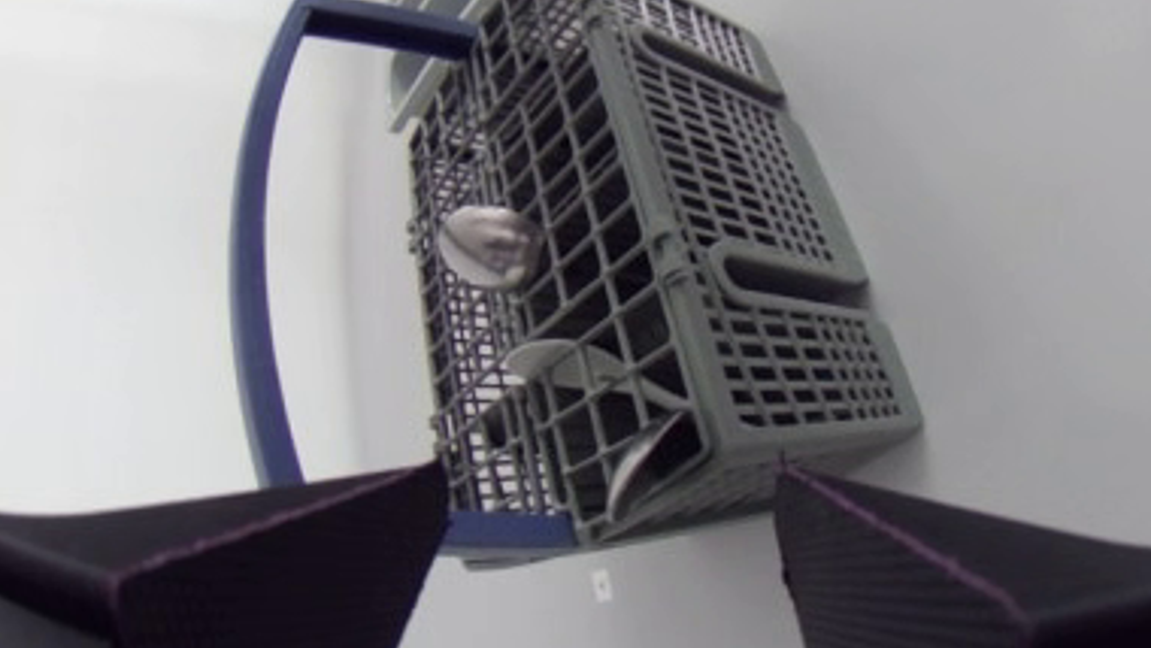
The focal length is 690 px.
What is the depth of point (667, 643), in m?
0.33
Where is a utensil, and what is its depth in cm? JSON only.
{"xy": [489, 237], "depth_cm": 21.5}
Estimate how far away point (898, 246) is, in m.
0.26
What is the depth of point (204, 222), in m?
0.69
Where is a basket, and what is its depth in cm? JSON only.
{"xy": [604, 125], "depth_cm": 21.8}
